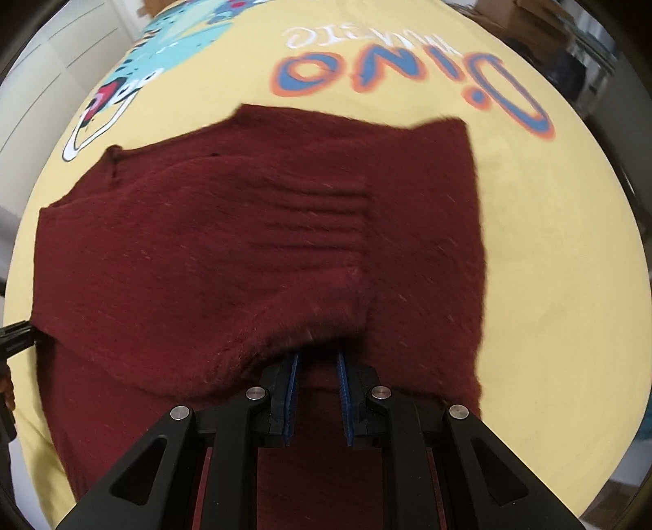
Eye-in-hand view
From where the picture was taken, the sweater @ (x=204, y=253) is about 135 millimetres away.
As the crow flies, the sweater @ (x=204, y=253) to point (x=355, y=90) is 191 millimetres.
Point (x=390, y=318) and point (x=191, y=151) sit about 196 millimetres from each other.
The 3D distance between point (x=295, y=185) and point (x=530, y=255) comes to 166 millimetres.
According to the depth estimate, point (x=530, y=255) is 131 millimetres from the camera.
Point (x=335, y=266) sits 127 millimetres from the camera.
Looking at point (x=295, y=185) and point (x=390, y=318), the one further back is point (x=295, y=185).
